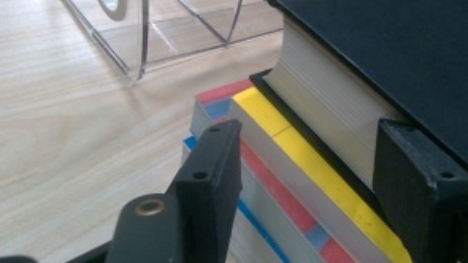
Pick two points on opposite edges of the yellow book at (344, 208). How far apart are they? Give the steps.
True span ≈ 1.6 cm
Opposite edges: (325, 227), (358, 196)
Apparent span = √((358 - 325)² + (227 - 196)²) = 45 px
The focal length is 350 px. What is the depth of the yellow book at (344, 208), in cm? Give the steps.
Distance from the camera = focal length × true span / apparent span = 350 × 1.6 / 45 = 12.4 cm
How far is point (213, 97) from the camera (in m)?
0.148
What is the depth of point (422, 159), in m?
0.075
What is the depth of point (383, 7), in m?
0.125
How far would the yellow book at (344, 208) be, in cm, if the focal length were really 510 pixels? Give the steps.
Distance from the camera = focal length × true span / apparent span = 510 × 1.6 / 45 = 18.1 cm
